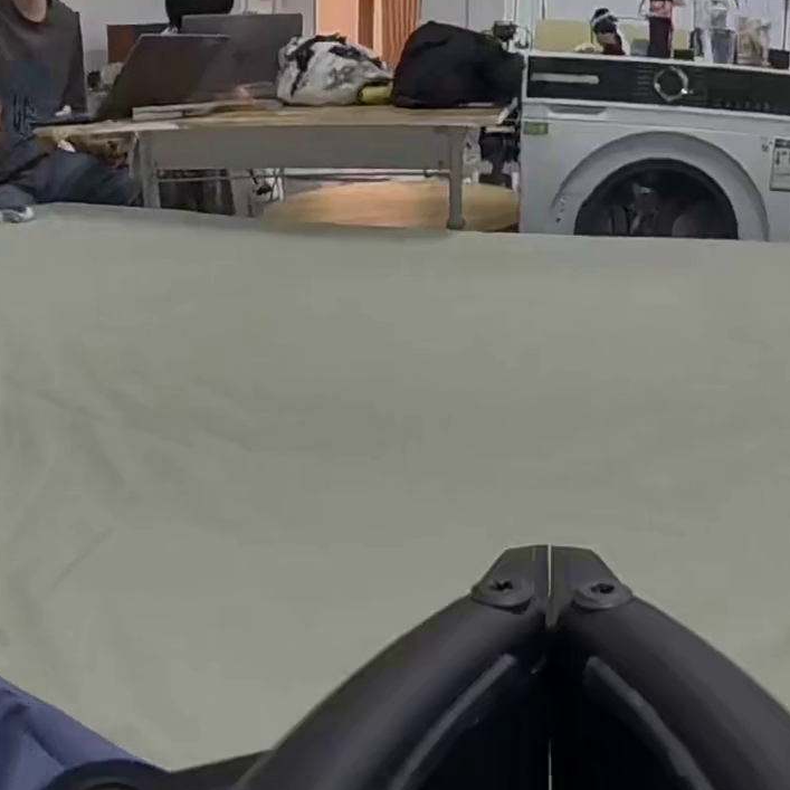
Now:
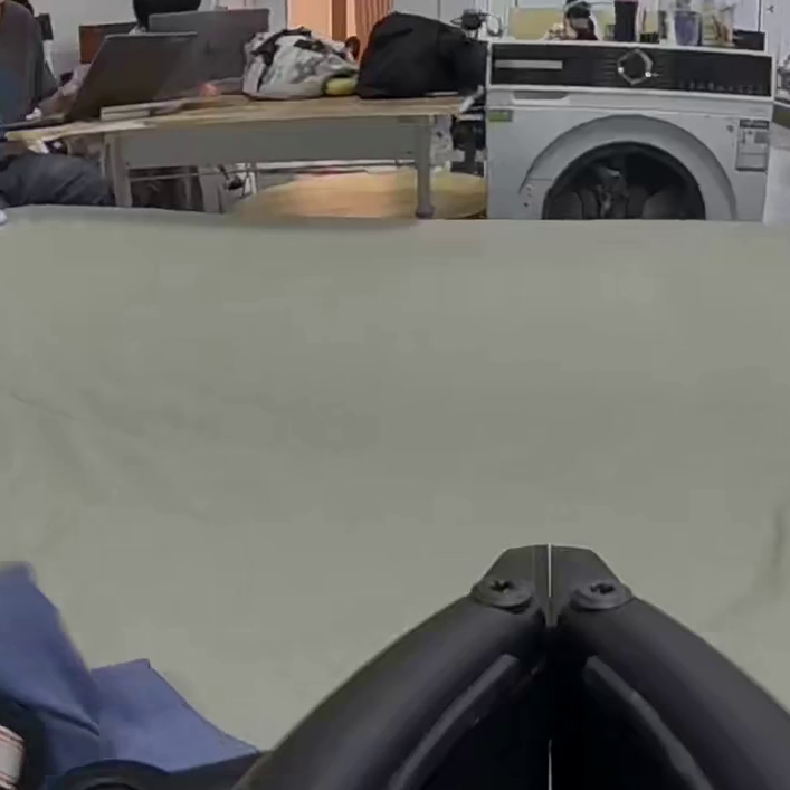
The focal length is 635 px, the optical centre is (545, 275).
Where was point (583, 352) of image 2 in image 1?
[626, 370]
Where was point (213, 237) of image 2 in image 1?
[242, 241]
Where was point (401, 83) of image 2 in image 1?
[436, 93]
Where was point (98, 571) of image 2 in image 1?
[130, 582]
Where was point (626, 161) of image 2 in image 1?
[658, 178]
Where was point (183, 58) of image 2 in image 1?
[216, 61]
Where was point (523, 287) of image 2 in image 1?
[561, 302]
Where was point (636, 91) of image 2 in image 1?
[672, 107]
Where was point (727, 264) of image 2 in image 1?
[760, 282]
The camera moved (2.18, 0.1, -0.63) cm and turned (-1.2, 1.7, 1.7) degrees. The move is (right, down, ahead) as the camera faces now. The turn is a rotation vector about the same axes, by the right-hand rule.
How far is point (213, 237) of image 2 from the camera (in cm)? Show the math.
Same point in image 1: (242, 241)
Lens distortion: too large to triangulate
Estimated depth ≈ 85.9 cm
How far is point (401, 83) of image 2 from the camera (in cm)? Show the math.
Same point in image 1: (436, 93)
Lens distortion: too large to triangulate
Estimated depth ≈ 114.6 cm
